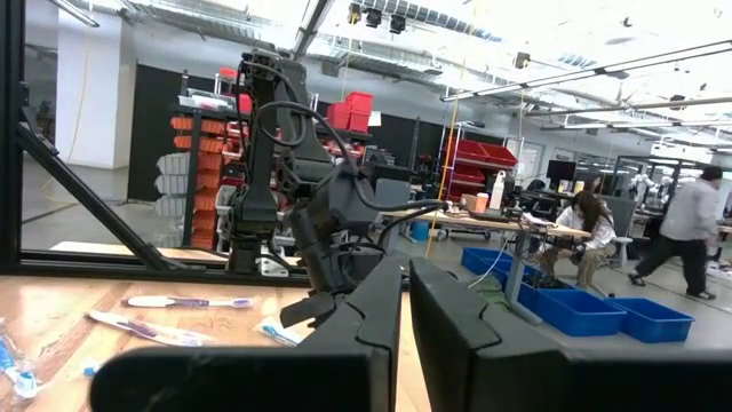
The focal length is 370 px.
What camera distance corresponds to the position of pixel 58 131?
178.27 inches

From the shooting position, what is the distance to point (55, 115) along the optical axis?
4.51 m

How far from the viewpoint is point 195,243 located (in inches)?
102.86

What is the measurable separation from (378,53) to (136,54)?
306.1 centimetres

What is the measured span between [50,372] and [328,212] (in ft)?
1.09

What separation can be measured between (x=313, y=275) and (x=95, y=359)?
0.849 feet

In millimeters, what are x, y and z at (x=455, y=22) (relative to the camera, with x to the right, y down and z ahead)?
(974, -2042, 4038)

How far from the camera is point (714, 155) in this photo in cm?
517.0

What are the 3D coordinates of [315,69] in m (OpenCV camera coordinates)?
(-0.709, -1.873, 4.979)

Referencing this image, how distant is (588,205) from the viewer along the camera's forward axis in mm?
3305

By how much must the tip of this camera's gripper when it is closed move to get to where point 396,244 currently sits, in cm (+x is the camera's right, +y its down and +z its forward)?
(22.0, 27.4, 284.1)

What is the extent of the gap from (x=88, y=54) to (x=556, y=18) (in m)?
5.46

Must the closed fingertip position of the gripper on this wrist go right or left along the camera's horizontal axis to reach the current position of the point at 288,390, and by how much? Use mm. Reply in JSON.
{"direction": "left", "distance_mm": 18}

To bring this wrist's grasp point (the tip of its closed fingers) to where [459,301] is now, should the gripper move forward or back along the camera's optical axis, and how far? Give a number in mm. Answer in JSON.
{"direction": "back", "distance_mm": 34}

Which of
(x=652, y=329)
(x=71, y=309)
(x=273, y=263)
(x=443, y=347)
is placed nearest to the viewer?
(x=443, y=347)

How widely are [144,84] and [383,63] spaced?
9.285 ft

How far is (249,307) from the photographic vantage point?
593 millimetres

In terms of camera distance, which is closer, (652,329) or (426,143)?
(652,329)

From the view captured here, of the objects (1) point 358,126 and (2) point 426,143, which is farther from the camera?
(2) point 426,143

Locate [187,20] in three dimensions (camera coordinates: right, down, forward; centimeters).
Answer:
(-225.7, -234.5, 456.4)

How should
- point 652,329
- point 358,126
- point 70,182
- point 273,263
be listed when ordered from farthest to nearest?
point 652,329 → point 358,126 → point 273,263 → point 70,182

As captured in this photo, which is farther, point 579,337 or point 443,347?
point 579,337

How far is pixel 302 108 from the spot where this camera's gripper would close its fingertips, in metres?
0.45

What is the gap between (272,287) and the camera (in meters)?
0.68

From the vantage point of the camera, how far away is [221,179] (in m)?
2.58

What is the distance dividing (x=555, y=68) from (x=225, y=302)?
5245mm

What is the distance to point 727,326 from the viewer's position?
3.16m
